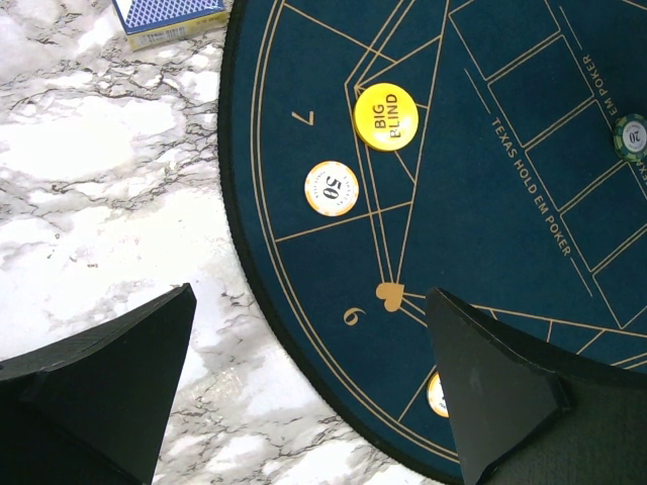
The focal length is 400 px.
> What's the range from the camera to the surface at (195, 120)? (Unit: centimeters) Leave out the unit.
27.3
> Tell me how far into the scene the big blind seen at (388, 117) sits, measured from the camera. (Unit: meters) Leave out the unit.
0.295
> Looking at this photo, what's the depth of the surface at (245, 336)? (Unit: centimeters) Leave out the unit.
28.3
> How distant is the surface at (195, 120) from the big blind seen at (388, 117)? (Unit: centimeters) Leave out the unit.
13.9
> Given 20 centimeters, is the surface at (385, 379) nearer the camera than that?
No.
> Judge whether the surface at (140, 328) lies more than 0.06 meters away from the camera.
Yes.
